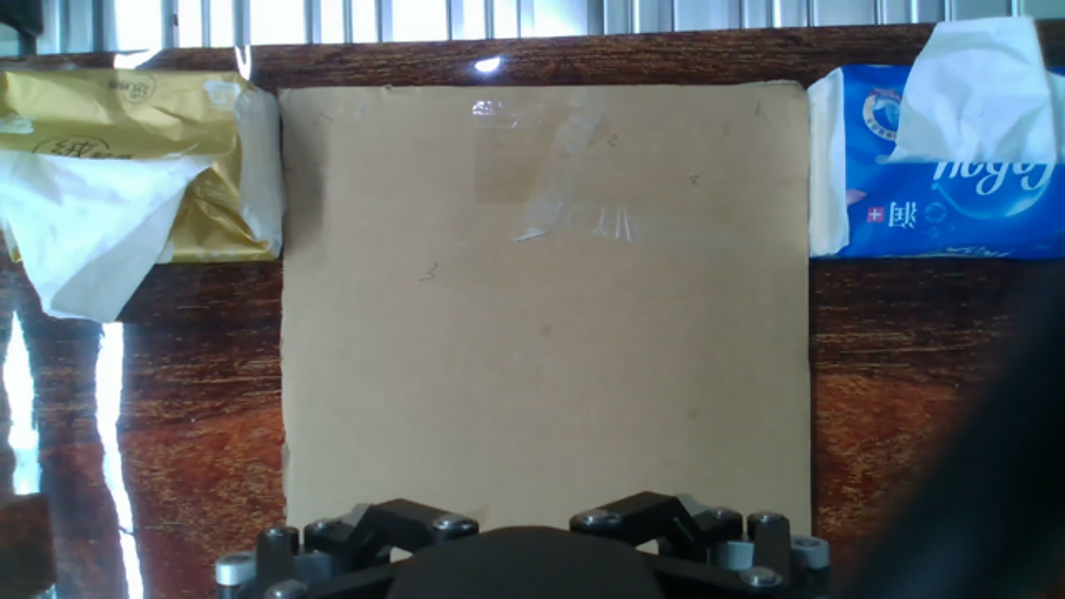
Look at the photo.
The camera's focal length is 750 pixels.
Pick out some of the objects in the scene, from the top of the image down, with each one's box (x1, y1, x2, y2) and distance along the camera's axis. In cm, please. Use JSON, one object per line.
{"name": "blue tissue pack", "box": [837, 65, 1065, 260], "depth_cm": 37.7}
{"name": "gold tissue pack", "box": [0, 70, 285, 263], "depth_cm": 37.9}
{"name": "brown cardboard sheet", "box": [281, 83, 810, 531], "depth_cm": 40.9}

